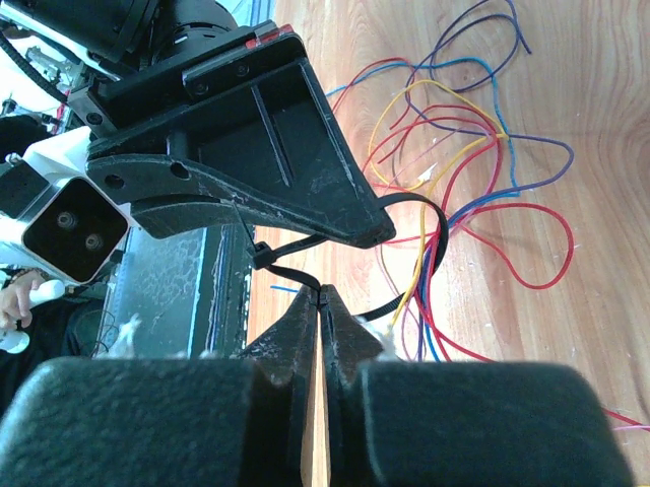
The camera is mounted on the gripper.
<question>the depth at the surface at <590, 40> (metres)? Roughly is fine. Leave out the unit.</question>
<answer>0.23</answer>
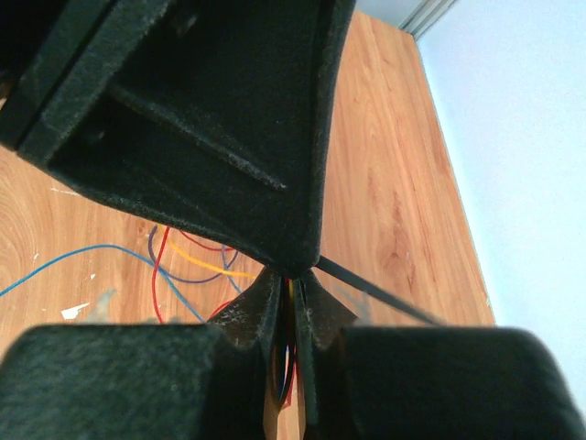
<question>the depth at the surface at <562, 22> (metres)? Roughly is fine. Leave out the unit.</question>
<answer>0.45</answer>
